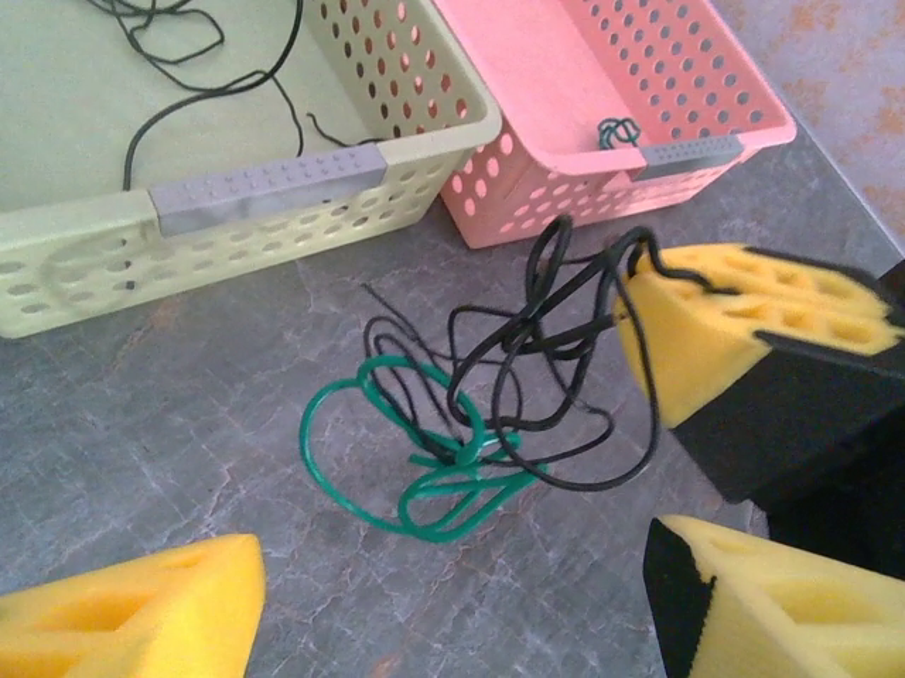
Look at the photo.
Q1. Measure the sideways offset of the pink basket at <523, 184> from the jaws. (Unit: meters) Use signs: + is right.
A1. 0.031

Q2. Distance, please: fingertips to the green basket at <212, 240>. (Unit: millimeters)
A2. 162

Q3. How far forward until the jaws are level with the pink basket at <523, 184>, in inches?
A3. 7.3

